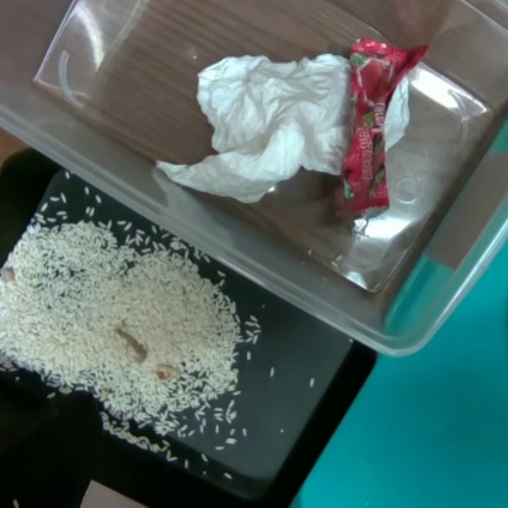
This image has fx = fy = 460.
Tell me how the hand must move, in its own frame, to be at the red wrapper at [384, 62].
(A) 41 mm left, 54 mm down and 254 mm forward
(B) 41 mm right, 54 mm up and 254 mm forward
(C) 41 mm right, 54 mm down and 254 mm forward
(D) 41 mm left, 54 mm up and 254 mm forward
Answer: B
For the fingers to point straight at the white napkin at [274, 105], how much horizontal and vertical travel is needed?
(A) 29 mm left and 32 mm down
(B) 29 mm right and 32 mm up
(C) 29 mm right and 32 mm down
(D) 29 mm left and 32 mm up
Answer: D
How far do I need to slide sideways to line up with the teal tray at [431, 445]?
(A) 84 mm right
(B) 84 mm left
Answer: A
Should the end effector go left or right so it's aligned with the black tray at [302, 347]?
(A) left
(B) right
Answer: A
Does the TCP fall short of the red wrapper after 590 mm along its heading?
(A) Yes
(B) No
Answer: B
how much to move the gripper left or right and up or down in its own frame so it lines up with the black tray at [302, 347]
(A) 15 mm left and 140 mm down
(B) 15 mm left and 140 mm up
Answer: A
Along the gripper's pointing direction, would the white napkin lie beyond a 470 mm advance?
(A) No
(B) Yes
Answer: A
